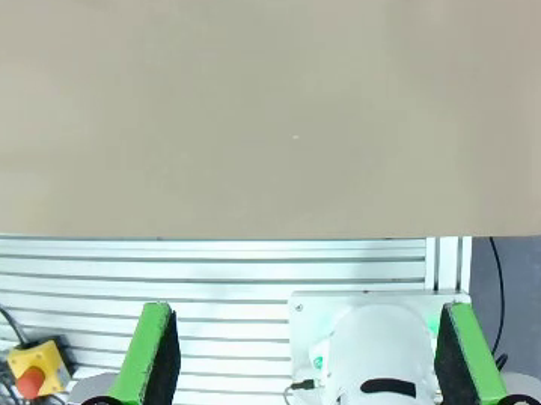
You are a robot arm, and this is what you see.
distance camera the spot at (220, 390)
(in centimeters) roughly 78.1 centimeters
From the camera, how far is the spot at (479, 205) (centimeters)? roughly 51.8 centimeters
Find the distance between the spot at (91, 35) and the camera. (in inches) roughly 20.9 inches
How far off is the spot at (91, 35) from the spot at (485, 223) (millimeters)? roughly 449 millimeters
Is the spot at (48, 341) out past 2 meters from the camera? no
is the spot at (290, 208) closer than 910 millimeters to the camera yes
